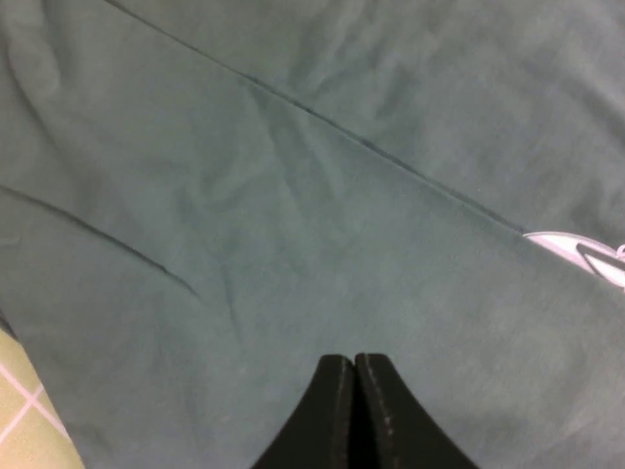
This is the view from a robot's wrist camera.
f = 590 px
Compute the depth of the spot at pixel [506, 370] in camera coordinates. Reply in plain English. From where the picture was taken, the spot at pixel [506, 370] is about 230 millimetres away.
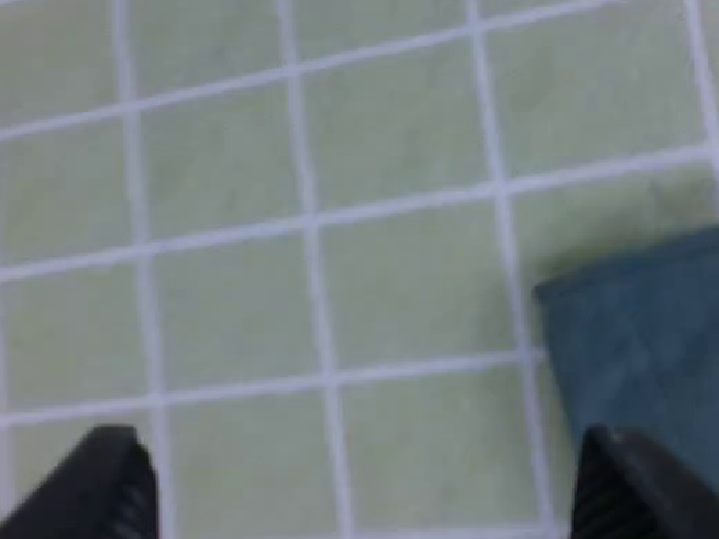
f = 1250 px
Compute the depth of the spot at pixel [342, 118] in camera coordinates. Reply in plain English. From where the picture was taken, the spot at pixel [342, 118] is about 297 millimetres away.
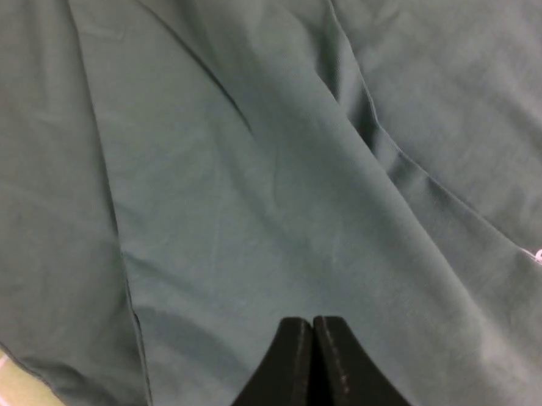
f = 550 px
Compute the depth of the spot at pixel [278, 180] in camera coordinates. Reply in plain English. From where the picture was taken, the spot at pixel [278, 180] is about 268 millimetres away.
